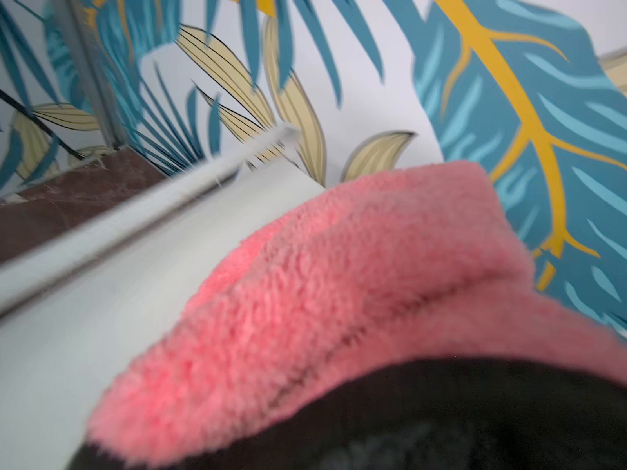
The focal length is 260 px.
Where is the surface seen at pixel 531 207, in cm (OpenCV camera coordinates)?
(22.7, -2.7, 26.6)

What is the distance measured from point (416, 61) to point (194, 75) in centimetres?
34.6

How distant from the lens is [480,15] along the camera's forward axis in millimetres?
211

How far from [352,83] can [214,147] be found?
0.300 m

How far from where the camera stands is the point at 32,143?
0.508m

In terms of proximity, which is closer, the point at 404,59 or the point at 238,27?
the point at 404,59

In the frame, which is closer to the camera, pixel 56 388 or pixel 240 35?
pixel 56 388

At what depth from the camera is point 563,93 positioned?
209 mm

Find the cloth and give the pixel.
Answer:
(340, 285)

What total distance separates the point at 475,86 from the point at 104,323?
1.020 feet

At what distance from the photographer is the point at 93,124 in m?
0.574

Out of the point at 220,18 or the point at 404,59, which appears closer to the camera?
the point at 404,59

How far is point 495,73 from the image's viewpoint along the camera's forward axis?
226 mm

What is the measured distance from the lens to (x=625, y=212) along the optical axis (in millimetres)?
227

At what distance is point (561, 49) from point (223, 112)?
0.418 metres

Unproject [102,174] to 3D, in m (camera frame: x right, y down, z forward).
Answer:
(-0.427, -0.115, 0.549)

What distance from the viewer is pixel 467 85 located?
0.241m

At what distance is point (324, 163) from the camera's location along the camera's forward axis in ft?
1.245
